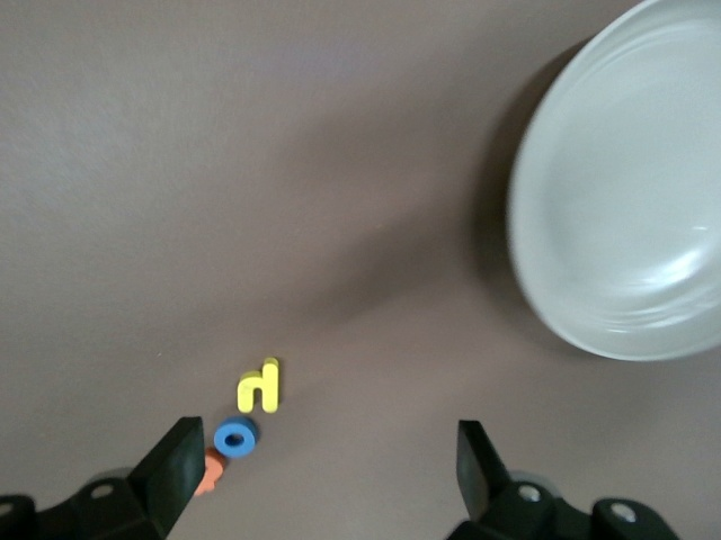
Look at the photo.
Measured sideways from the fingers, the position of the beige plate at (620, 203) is 15.8 cm right.
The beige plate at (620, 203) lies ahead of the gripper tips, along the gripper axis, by 9.2 cm.
